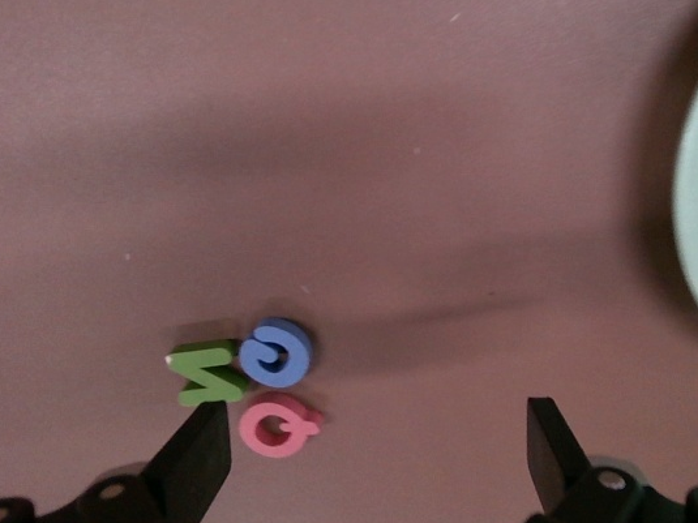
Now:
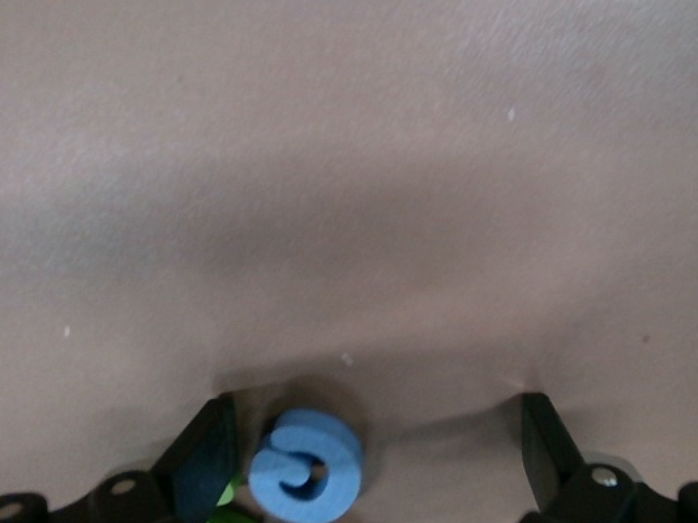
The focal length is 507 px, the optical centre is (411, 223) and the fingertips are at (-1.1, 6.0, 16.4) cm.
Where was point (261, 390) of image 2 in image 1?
[248, 305]
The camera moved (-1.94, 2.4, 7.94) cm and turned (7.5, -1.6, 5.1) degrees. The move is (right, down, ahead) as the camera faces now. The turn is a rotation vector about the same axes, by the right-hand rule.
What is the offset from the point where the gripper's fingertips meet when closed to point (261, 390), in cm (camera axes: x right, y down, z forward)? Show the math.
Match in image 1: (248, 305)
Lens distortion: small, but the parallax is too slight for a reliable depth
Estimated depth ≈ 14.4 cm
Right of the camera = (x - centre x) * depth / focal length = (261 - 411) * 14.4 / 507 = -4.3 cm
Down from the camera = (y - centre y) * depth / focal length = (390 - 223) * 14.4 / 507 = 4.7 cm
From the fingertips = (right, down, depth) - fingertips = (-4.3, 4.7, 14.4) - (-1.1, 6.0, 16.4) = (-3.2, -1.3, -2.0) cm
Between the fingers? maybe
